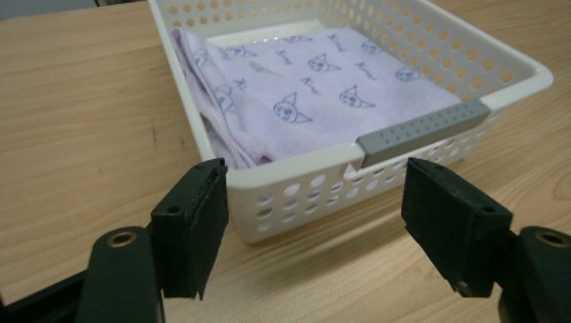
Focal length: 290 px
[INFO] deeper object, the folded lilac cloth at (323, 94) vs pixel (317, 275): The folded lilac cloth at (323, 94)
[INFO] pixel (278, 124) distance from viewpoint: 20.9 centimeters
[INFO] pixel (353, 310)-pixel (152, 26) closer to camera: Pixel (353, 310)
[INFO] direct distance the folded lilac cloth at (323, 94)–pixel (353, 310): 15.9 centimeters
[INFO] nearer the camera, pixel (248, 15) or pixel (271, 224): Pixel (271, 224)
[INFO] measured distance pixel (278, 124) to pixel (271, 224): 7.5 centimeters
